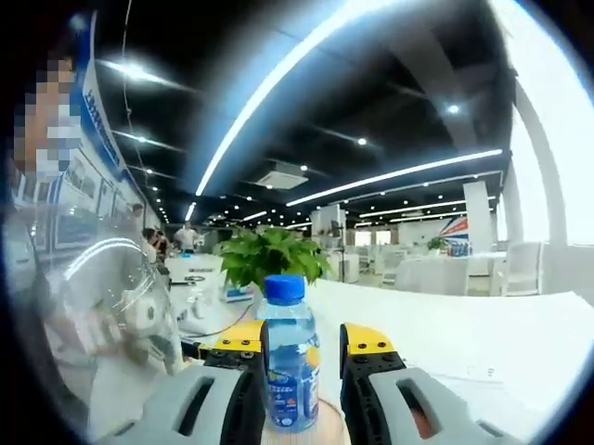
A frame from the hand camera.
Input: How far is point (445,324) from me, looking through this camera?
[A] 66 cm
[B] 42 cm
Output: [B] 42 cm
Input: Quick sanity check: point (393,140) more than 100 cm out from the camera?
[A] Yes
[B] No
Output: [A] Yes
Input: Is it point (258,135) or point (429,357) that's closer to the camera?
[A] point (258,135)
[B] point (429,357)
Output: [B] point (429,357)
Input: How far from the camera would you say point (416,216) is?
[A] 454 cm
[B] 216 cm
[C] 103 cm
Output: [A] 454 cm
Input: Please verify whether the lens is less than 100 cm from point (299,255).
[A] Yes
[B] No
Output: [A] Yes
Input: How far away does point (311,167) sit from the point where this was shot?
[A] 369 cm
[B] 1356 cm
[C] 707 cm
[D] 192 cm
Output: [A] 369 cm
